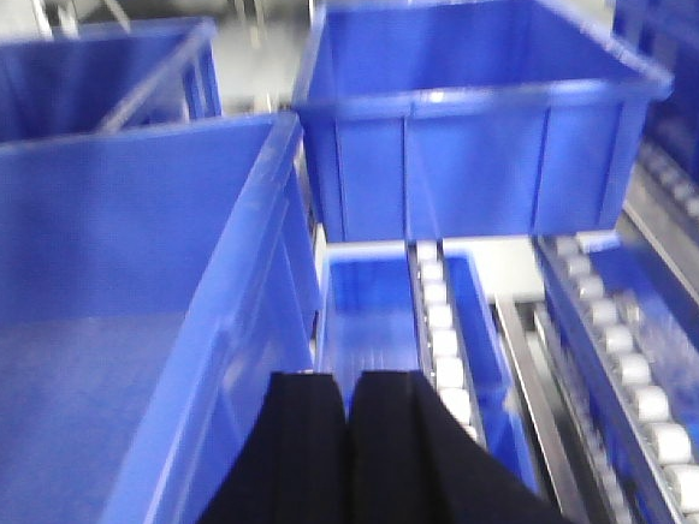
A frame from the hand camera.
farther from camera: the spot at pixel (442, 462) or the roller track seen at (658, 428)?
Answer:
roller track seen at (658, 428)
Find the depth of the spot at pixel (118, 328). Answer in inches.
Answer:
19.5
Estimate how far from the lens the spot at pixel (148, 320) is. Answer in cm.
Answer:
50.0
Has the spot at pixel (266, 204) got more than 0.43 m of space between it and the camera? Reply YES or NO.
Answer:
NO
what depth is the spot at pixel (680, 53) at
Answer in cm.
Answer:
71.4
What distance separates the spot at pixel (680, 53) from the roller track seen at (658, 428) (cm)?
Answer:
49.8
